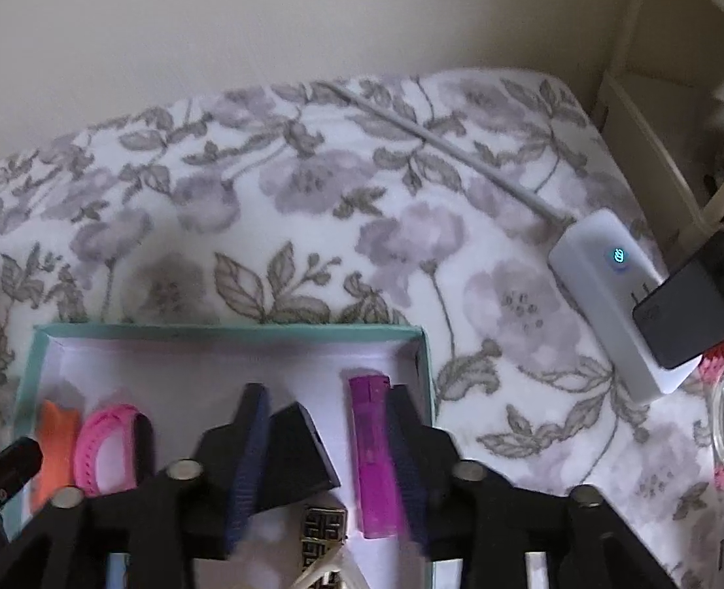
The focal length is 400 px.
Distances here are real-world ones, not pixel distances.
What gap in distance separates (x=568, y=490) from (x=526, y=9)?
0.393 m

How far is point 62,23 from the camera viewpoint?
230mm

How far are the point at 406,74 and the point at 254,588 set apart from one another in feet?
1.287

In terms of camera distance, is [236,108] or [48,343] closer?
[48,343]

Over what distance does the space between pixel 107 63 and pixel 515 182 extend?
0.375 metres

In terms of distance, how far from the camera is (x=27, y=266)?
24.1 centimetres

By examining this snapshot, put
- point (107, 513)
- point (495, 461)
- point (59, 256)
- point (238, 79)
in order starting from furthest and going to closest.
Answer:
point (238, 79) → point (59, 256) → point (495, 461) → point (107, 513)

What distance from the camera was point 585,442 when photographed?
18.5cm

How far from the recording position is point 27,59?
0.800 feet

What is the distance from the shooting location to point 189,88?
325 millimetres

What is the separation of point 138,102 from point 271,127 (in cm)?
16.3

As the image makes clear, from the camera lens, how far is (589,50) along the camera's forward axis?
0.325 metres

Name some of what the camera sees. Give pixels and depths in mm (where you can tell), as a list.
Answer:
- black adapter (690,306)
- black block (296,455): 158 mm
- white power strip (610,286): 196 mm
- patterned lighter (326,573)

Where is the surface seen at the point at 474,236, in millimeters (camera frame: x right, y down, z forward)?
(71, -36, 243)

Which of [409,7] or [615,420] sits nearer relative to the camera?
[615,420]

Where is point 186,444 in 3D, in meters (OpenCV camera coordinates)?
(-0.090, 0.079, 0.186)

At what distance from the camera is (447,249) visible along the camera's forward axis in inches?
9.43

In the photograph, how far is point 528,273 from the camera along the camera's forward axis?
9.11 inches
